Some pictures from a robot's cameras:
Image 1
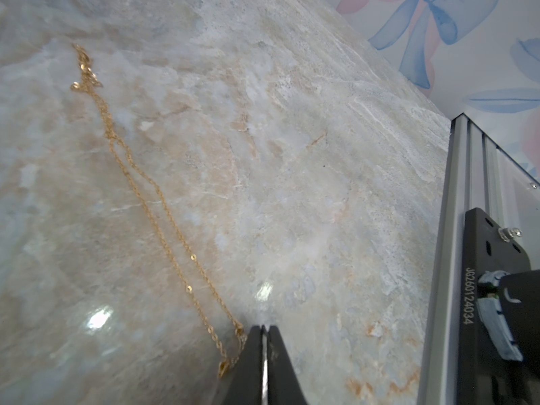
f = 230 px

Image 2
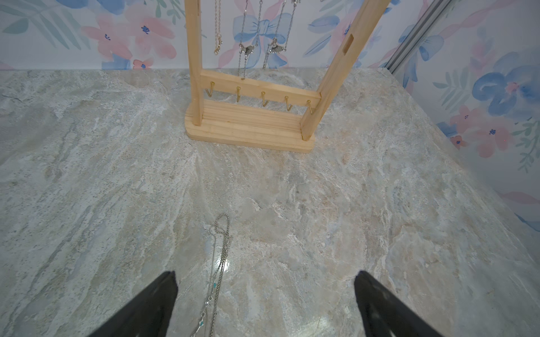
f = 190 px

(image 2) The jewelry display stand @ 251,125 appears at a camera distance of 36.6 cm.
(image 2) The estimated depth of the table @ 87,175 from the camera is 26.7 cm.
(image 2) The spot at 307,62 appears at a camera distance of 54.3 cm.
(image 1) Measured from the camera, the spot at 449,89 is 34.6 cm away.
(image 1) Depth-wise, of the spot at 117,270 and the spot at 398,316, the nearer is the spot at 117,270.
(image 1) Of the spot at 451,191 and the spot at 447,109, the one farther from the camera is the spot at 447,109.
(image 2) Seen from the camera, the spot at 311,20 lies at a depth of 45.4 cm.
